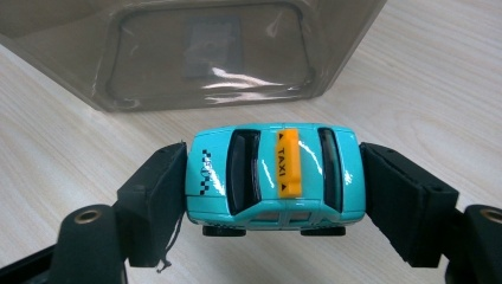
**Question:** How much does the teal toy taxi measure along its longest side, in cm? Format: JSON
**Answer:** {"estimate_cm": 5.8}

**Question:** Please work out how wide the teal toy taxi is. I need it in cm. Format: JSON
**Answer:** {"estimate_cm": 3.5}

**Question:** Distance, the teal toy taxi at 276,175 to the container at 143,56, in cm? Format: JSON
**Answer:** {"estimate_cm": 19.7}

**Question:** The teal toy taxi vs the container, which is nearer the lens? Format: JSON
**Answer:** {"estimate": "teal toy taxi"}

